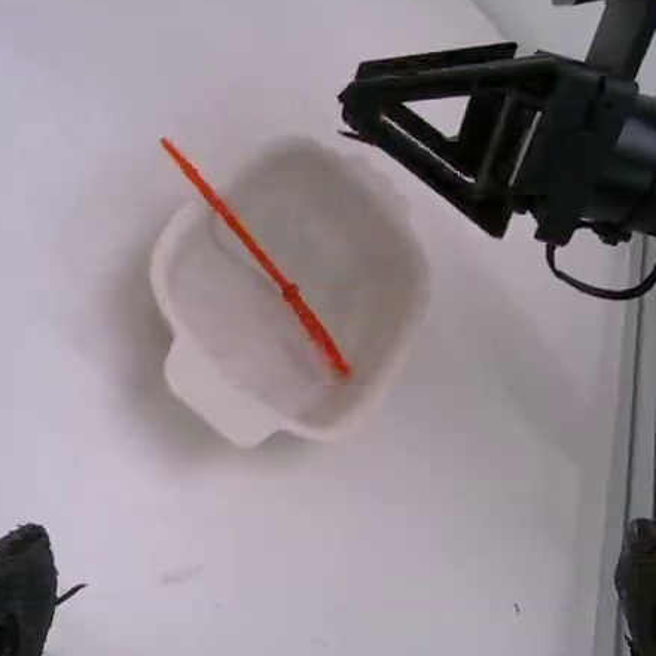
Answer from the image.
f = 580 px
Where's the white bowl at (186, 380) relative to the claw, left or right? Left, no doubt.
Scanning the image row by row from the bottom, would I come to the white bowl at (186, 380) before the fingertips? No.
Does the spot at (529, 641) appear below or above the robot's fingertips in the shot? The spot at (529, 641) appears below the robot's fingertips in the shot.
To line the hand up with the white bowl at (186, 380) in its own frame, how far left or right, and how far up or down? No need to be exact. Move 0.07 m left and 0.06 m down.
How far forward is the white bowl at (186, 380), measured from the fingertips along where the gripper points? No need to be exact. The white bowl at (186, 380): 0.15 m.
